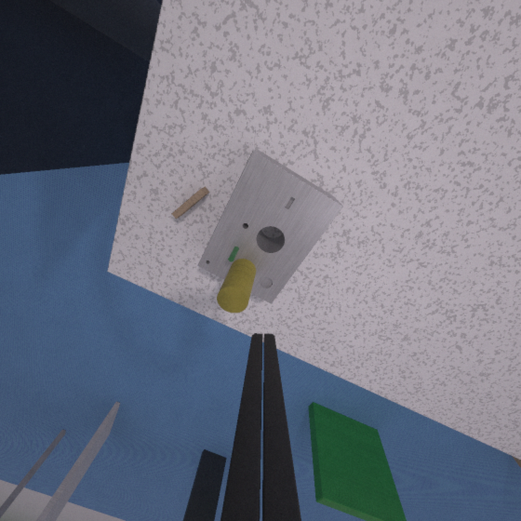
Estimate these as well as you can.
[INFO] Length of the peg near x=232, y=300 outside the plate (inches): 2.5
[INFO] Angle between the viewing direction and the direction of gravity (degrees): 27
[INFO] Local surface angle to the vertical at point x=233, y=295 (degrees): 90
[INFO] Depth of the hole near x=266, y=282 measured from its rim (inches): 0.2
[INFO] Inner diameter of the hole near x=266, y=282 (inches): 0.7
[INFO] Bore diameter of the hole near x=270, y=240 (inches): 1.3
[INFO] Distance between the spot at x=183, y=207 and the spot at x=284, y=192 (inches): 5.2
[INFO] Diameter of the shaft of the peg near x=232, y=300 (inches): 1.3
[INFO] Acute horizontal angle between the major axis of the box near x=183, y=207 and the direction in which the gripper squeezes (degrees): 37
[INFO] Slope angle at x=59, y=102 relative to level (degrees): 90
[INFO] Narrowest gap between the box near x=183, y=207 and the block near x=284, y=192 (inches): 1.3
